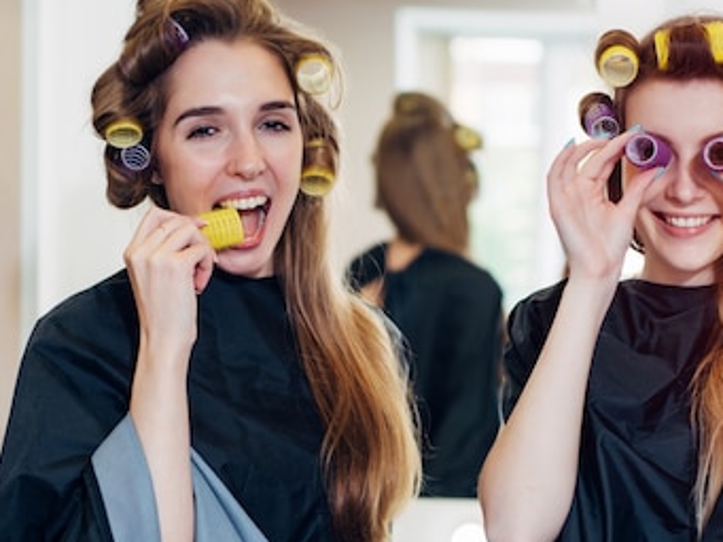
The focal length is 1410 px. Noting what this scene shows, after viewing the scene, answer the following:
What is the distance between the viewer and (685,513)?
1.37 metres

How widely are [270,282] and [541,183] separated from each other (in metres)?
0.63

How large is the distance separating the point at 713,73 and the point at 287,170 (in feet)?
1.51

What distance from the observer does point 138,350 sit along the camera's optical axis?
1465 mm

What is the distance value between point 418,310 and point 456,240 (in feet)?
0.39

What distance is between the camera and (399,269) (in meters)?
2.13

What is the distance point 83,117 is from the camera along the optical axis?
2206 mm

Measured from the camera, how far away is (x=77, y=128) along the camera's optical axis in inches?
87.0

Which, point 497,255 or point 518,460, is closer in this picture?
point 518,460

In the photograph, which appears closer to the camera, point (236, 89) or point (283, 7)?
point (236, 89)

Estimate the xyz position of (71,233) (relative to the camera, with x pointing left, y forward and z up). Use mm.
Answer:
(449, 2230, 57)

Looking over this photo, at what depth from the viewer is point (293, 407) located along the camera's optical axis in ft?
5.05

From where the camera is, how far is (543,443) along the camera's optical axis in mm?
1356

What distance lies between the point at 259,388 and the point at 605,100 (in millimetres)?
480

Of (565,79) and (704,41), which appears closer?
(704,41)

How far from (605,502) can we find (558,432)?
0.33 ft

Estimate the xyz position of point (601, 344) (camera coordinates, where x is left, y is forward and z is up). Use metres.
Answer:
(-0.25, 1.46, -0.08)

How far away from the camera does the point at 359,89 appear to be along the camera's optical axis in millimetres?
2137

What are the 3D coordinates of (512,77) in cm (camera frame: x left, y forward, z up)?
(-22, 209, 29)

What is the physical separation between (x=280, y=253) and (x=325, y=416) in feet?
0.66

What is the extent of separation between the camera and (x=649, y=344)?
4.80 ft
